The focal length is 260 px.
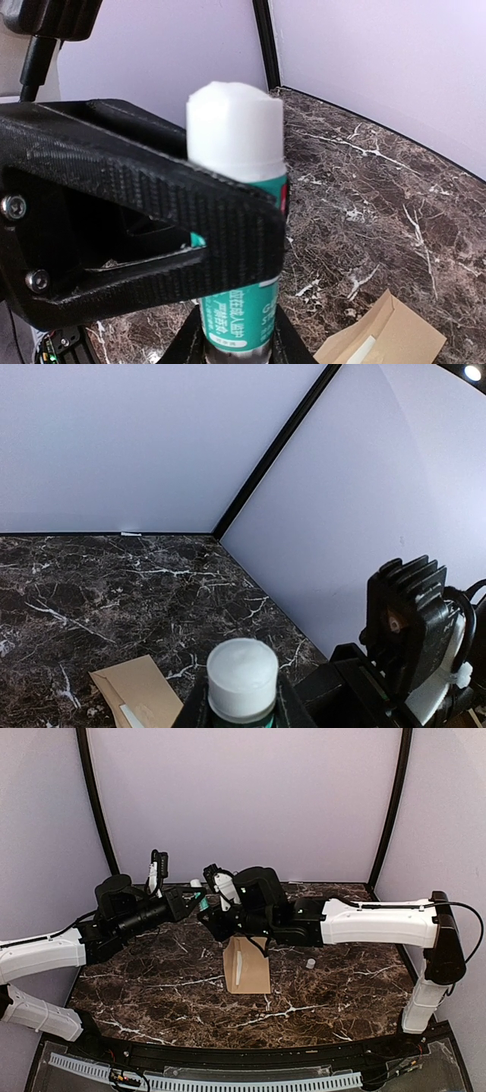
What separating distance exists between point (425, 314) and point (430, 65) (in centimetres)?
42.9

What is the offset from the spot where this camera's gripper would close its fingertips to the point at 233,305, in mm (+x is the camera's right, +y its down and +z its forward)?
(-1, -21, -34)

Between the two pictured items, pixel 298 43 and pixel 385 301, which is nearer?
pixel 385 301

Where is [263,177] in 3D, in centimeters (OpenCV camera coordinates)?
(0.6, -0.1, 5.3)

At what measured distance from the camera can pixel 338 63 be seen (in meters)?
0.54

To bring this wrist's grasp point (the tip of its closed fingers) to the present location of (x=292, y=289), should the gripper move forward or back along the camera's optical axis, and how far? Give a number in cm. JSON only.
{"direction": "forward", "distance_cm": 24.0}

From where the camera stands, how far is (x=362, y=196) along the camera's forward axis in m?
0.41

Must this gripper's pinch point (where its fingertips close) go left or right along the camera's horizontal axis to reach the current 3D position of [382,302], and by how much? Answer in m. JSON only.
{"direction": "right", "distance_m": 0.195}

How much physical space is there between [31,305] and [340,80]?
0.67 m

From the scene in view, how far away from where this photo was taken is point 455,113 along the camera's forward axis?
0.37 meters

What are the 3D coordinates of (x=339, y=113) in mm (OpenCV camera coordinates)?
(244, -162, 569)

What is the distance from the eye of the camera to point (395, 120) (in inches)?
19.70

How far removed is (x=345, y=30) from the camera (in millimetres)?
468

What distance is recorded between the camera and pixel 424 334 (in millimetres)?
236

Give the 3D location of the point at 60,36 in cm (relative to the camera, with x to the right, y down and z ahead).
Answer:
(-5.8, -4.8, 6.3)

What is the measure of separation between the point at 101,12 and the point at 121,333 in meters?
0.56

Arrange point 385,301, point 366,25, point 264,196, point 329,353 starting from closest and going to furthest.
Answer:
point 264,196, point 329,353, point 385,301, point 366,25

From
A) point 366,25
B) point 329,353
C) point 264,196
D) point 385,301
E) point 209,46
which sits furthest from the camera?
point 209,46

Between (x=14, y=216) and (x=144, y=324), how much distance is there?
36.2 cm

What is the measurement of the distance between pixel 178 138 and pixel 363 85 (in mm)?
583

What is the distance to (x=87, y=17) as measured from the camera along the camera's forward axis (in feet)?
0.22

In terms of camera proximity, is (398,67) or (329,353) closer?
(329,353)

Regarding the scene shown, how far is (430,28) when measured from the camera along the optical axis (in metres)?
0.32

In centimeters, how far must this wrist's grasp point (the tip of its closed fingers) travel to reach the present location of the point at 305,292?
27.0

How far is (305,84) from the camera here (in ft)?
2.18

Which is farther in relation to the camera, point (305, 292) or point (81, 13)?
point (305, 292)

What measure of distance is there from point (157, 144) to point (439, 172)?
52.6 centimetres
